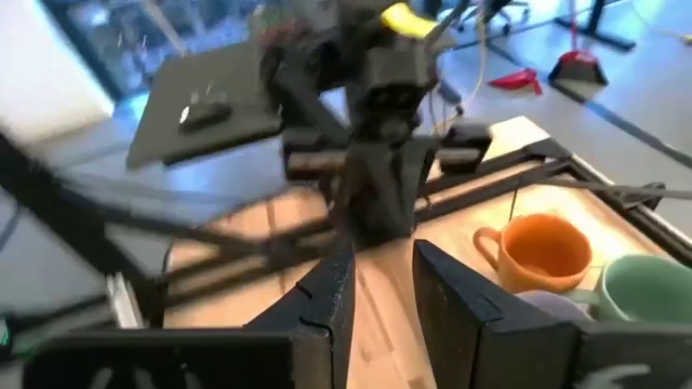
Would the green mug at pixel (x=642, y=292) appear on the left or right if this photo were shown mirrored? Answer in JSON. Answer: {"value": "left"}
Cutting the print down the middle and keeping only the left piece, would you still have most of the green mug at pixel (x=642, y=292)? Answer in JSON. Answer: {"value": "no"}
